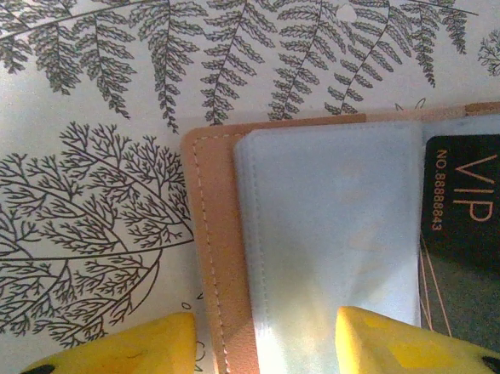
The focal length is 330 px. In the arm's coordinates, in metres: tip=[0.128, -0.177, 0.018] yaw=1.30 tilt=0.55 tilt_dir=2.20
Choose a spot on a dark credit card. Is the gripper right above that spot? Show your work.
Dark credit card: pixel (475, 204)
Going straight down, the gripper lands at: (266, 325)
Error right in the picture ≈ 0.058 m
Error up in the picture ≈ 0.033 m
Picture right, in the arm's axes = (cos(yaw), sin(yaw)) = (cos(1.30), sin(1.30)) = (0.267, 0.964)
Picture up, in the arm's axes = (-sin(yaw), cos(yaw)) = (-0.964, 0.267)
Move = error right × picture right + error up × picture up = 0.058 × (0.267, 0.964) + 0.033 × (-0.964, 0.267) = (-0.016, 0.065) m
Goal = tip + move = (0.128, -0.177) + (-0.016, 0.065) = (0.112, -0.112) m
Length of the move = √((-0.016)² + 0.065²) = 0.067 m
Lined up (within 0.02 m)? 0.067 ≥ 0.02, so no
